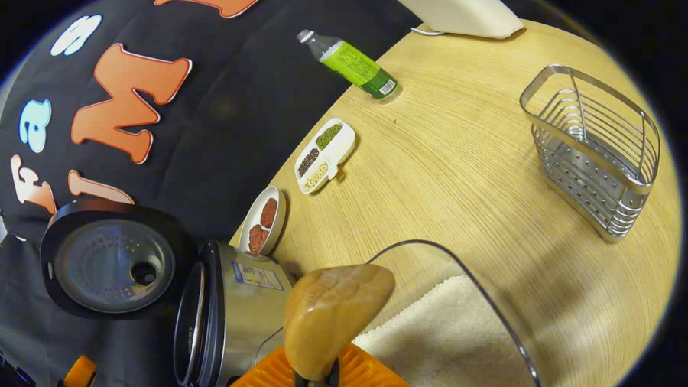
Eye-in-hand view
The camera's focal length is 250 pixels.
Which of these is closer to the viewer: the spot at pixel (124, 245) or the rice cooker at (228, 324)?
the rice cooker at (228, 324)
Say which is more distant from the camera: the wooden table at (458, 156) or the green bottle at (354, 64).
the green bottle
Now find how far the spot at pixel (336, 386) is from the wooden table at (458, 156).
27.3 centimetres
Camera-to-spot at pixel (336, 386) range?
7.1 centimetres
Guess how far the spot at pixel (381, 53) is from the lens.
56.1 centimetres
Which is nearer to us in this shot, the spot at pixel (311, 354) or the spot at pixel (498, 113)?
the spot at pixel (311, 354)
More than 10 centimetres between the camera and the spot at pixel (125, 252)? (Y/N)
Y
